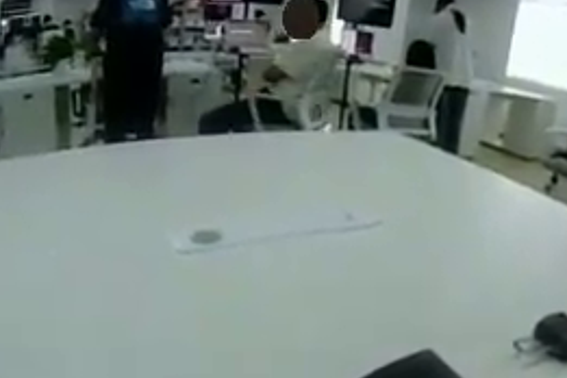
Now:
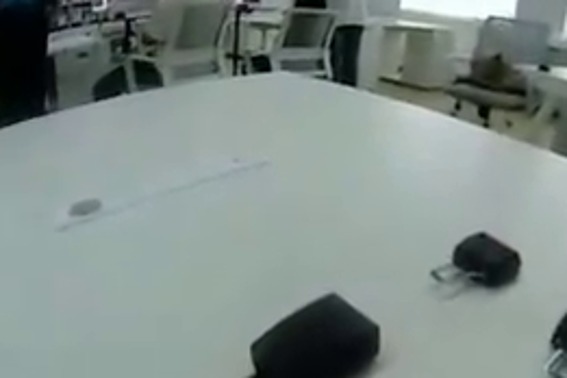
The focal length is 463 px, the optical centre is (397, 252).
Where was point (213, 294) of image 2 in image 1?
[323, 334]
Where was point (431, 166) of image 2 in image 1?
[523, 244]
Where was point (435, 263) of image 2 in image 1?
[518, 335]
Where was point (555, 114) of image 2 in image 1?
out of view
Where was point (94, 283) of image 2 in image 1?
[215, 307]
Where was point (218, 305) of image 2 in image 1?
[327, 344]
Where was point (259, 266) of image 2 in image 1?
[365, 316]
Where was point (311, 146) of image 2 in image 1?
[416, 212]
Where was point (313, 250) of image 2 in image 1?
[413, 310]
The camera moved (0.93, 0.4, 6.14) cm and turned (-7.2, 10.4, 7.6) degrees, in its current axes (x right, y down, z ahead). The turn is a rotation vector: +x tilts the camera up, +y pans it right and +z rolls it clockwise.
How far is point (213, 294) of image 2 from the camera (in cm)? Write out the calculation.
Match in image 1: (323, 334)
Lens distortion: too large to triangulate
Estimated depth ≈ 34.5 cm
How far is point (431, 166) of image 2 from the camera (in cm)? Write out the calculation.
Match in image 1: (523, 244)
Lens distortion: small
Corrected for the turn = (523, 244) rotated by (7.2, -10.4, -7.6) degrees = (431, 176)
Parallax in y = 176 - 166 = 10 px
Pixels from centre = 176 - 252 = -76 px
Depth = (focal length * move down - pixels from centre * move ahead) / parallax = (463 * 0.4 - (-76) * 6.14) / 10 = (185.2 - (-466.64)) / 10 = 651.84 / 10 = 65.2 cm
